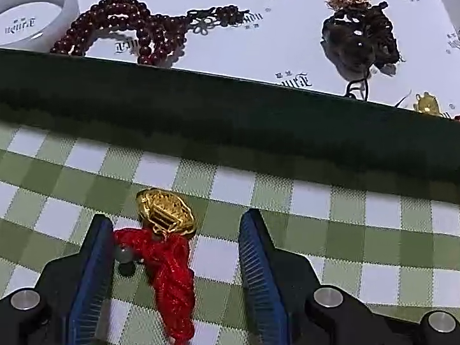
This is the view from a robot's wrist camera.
Which is more close to camera, the shallow green tray or the dark carved pendant?
A. the dark carved pendant B. the shallow green tray
B
Would the gold ornament make it through a 2 inches-wide passage?
A. Yes B. No
A
Between the gold ornament at x=165, y=208 and the dark carved pendant at x=360, y=41, how far is it?
A. 8 inches B. 5 inches
B
